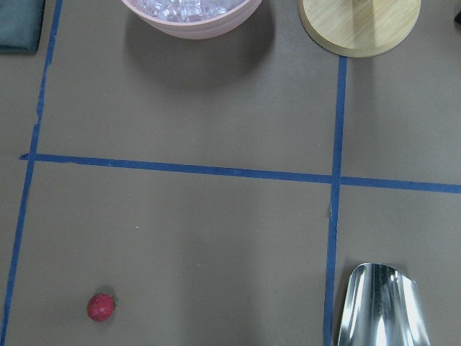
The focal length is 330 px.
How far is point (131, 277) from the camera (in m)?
0.413
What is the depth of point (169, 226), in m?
0.416
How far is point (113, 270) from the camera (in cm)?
41.7
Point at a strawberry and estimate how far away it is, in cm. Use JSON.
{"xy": [101, 305], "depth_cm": 38.9}
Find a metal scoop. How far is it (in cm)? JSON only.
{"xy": [382, 313], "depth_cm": 36.4}
